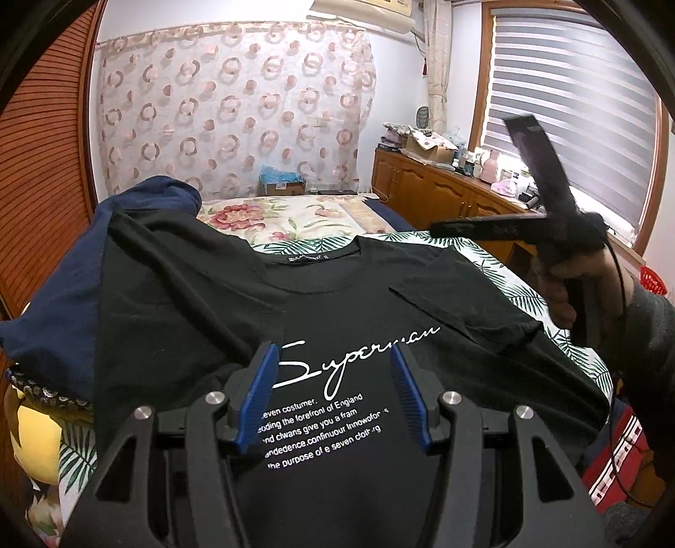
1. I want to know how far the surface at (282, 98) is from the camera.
5.3 feet.
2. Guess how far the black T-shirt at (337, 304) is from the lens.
1.0 feet.
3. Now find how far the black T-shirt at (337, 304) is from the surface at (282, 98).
6.5 feet.
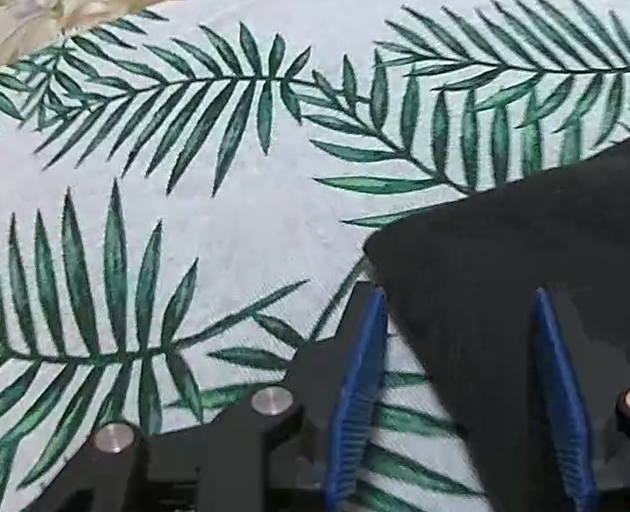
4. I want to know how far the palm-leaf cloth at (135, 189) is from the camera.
0.5 feet.
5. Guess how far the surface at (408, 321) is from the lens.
0.4 feet.
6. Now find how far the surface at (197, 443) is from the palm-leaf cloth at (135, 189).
0.3 feet.
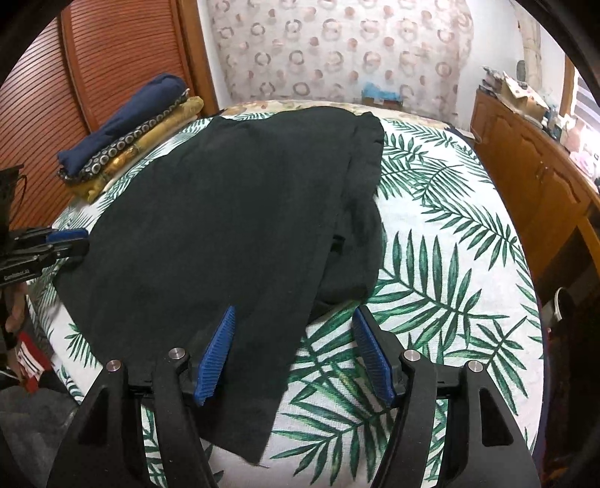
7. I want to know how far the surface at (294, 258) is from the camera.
0.5 feet.
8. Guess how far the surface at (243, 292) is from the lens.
0.4 feet.
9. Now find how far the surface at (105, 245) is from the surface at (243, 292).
0.5 feet.
